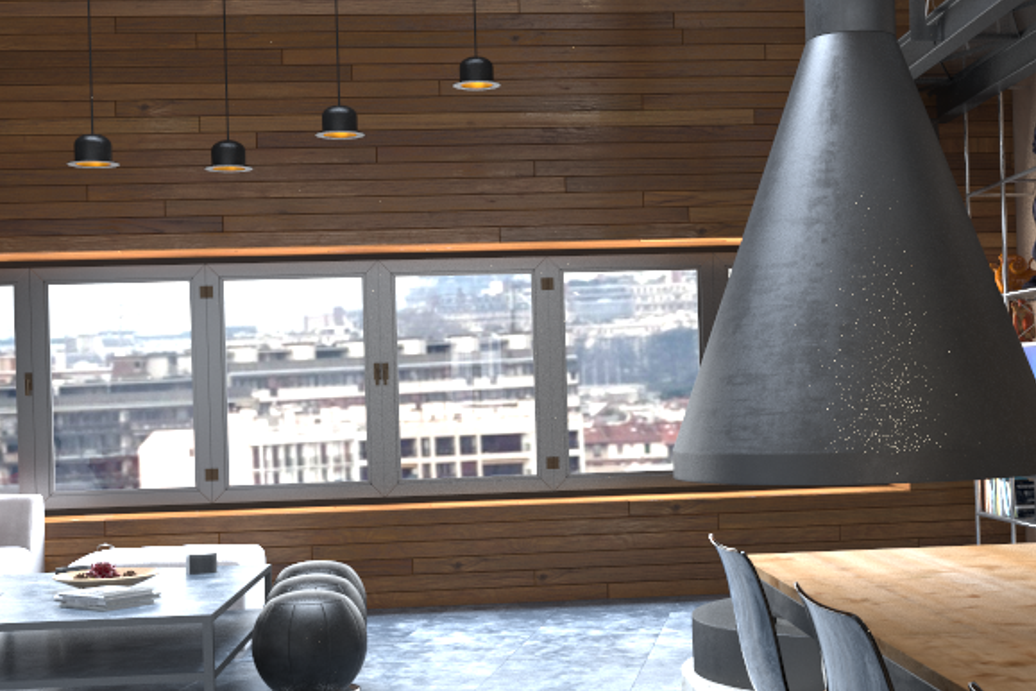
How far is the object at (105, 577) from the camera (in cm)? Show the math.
Opposite edges: (55, 577), (155, 573)
Physical span: about 38.2 cm
Apparent span = sqrt((155 - 55)^2 + (577 - 573)^2) = 100 px
Focal length: about 1590 px
Depth = focal length * physical span / apparent span = 1590 * 38.2 / 100 = 607.4 cm
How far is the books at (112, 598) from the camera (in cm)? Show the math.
Opposite edges: (57, 602), (158, 597)
Physical span: about 35.7 cm
Apparent span = sqrt((158 - 57)^2 + (602 - 597)^2) = 101 px
Depth = focal length * physical span / apparent span = 1590 * 35.7 / 101 = 562.0 cm
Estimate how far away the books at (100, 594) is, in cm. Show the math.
Opposite edges: (57, 601), (156, 593)
Physical span: about 34.9 cm
Apparent span = sqrt((156 - 57)^2 + (601 - 593)^2) = 99 px
Depth = focal length * physical span / apparent span = 1590 * 34.9 / 99 = 560.5 cm
